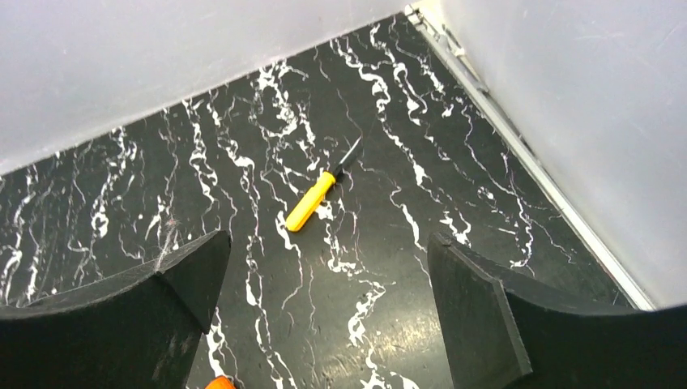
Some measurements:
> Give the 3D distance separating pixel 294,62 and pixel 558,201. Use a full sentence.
The straight-line distance between pixel 294,62 and pixel 558,201 is 16.9 in.
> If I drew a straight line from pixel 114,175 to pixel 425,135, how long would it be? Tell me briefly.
Straight-line distance, pixel 114,175 to pixel 425,135: 18.1 in.
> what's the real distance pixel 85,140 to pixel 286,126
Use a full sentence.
Measured point to point, pixel 85,140 and pixel 286,126 are 14.0 in apart.
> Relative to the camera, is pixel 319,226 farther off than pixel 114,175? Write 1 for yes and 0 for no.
0
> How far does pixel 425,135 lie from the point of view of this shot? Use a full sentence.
The depth of pixel 425,135 is 17.7 in.
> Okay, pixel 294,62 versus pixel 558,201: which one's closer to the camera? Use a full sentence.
Of pixel 294,62 and pixel 558,201, the shallower in depth is pixel 558,201.
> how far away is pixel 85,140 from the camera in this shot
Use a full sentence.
Looking through the camera, pixel 85,140 is about 22.7 in away.
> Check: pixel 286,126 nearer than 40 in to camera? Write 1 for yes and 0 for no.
1
